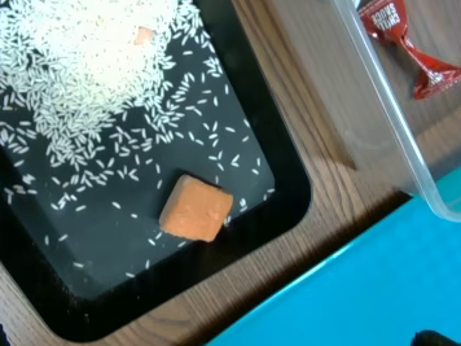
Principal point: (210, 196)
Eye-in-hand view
Estimate where the red wrapper is relative to the camera in 3D, returning x, y, z in cm with axes x right, y down, z forward.

(11.4, -12.1, 27.7)

